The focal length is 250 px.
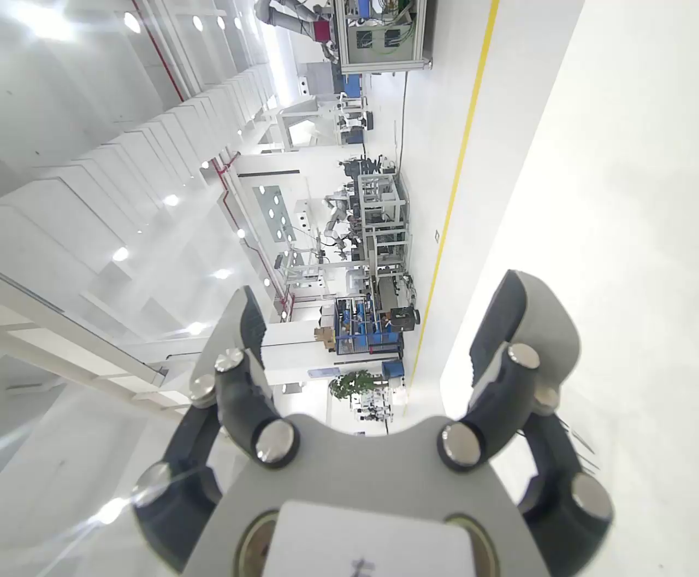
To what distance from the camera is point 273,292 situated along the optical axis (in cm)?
701.7

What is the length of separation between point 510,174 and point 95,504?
6411mm

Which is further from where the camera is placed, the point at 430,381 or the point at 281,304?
the point at 281,304

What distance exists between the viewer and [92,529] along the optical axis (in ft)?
10.238

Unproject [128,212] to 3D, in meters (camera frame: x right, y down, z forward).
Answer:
(-3.371, -0.796, 3.395)

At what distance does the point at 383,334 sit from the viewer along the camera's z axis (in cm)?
509.6

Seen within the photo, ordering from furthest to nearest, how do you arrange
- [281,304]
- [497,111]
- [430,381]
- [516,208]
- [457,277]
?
[281,304], [430,381], [457,277], [497,111], [516,208]

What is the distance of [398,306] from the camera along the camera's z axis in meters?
4.638

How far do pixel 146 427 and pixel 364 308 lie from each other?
452.3 cm

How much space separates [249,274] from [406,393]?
193.82 inches

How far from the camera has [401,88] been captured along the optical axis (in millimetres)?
3581

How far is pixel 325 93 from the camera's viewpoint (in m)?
6.307

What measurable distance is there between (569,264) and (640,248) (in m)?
0.071

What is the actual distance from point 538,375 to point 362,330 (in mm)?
5187

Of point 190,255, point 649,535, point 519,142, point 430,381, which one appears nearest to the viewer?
point 649,535

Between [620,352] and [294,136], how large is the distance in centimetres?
727.3

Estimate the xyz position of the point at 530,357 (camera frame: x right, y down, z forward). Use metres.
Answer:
(0.048, 0.026, 0.073)

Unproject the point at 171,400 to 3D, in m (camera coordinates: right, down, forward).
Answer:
(-3.812, 2.496, 4.670)

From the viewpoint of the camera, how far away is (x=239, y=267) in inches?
243.65

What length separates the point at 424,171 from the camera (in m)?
3.078

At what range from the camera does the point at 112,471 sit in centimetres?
377.1

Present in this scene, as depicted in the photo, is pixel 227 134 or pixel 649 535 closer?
pixel 649 535

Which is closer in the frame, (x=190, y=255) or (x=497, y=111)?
(x=497, y=111)
